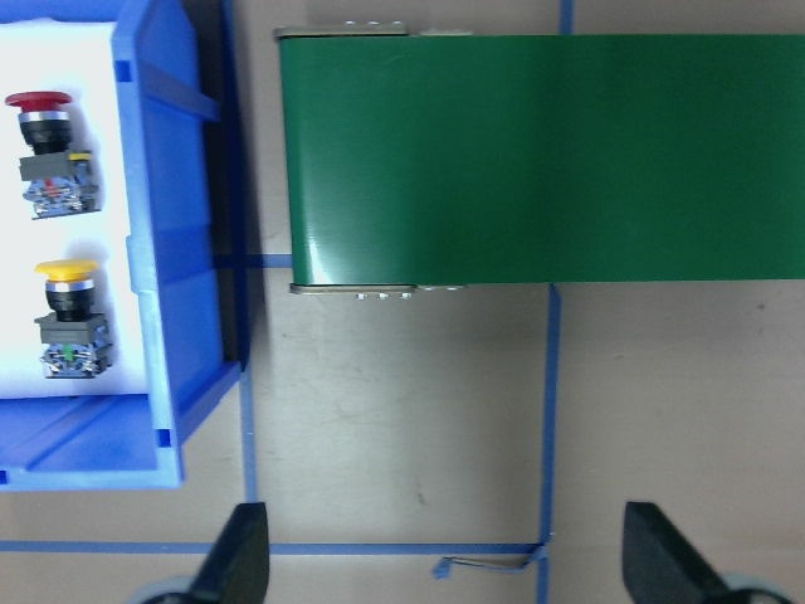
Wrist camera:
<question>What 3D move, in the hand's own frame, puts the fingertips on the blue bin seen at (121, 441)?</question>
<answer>Left by 18.7 centimetres, down by 4.8 centimetres, forward by 18.9 centimetres</answer>
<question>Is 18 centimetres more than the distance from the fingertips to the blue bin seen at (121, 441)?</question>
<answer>Nope</answer>
